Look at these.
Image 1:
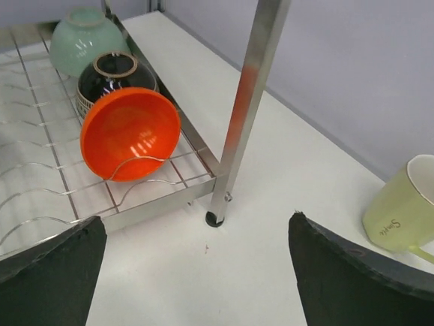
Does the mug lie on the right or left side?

Right

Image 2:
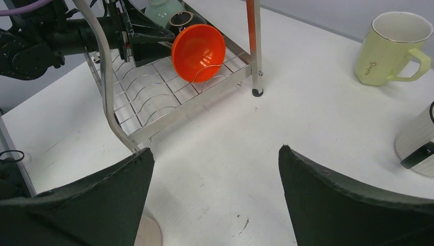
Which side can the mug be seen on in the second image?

Right

